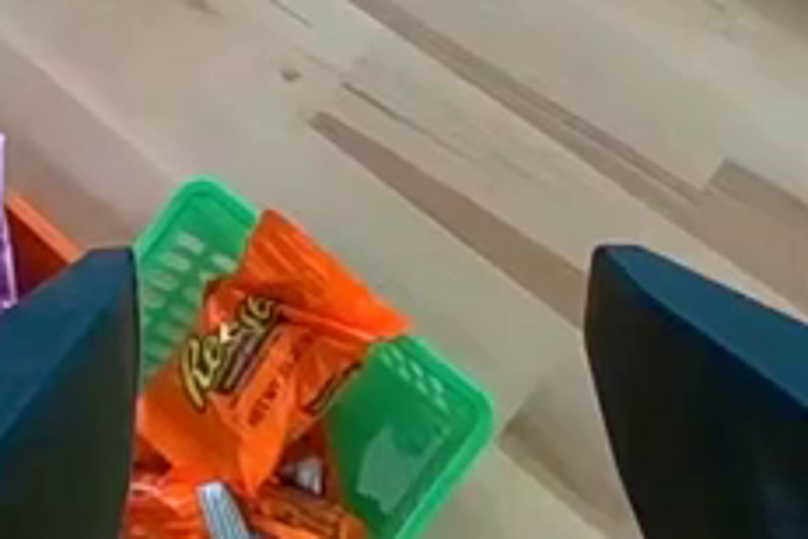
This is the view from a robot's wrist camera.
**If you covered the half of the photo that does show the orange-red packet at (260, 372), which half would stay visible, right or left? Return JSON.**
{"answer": "right"}

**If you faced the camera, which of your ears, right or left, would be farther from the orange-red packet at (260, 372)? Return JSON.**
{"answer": "left"}

